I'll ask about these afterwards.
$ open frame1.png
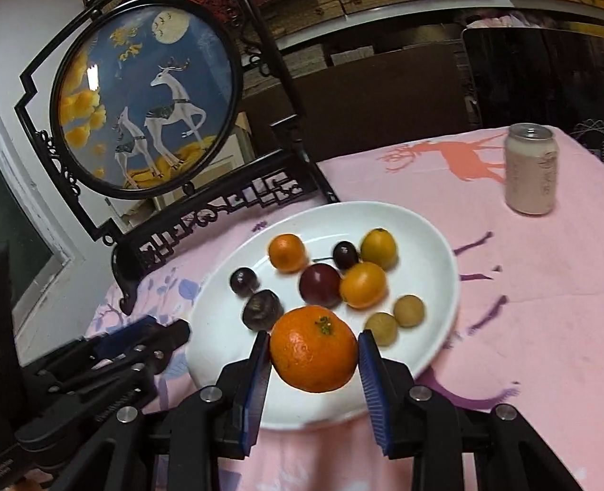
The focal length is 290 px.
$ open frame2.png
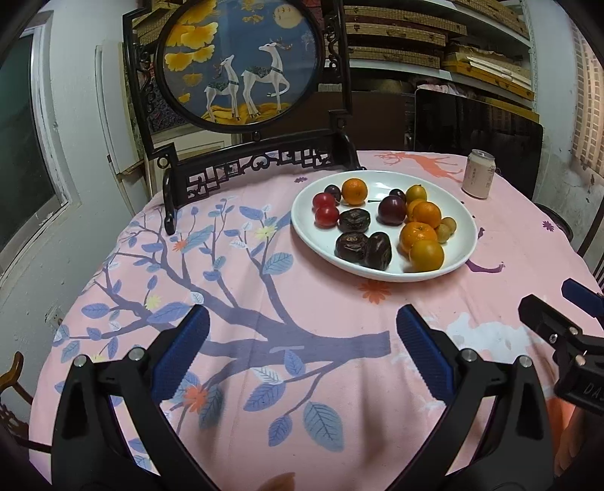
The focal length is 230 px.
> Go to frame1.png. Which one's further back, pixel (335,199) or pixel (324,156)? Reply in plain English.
Pixel (324,156), I'd say.
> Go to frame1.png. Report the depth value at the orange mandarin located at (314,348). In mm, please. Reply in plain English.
About 106 mm.
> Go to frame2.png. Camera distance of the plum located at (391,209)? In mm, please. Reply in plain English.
Around 293 mm.
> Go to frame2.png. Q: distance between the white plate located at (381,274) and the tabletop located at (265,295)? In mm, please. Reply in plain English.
Just about 117 mm.
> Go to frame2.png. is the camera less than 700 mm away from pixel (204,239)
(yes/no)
Yes.
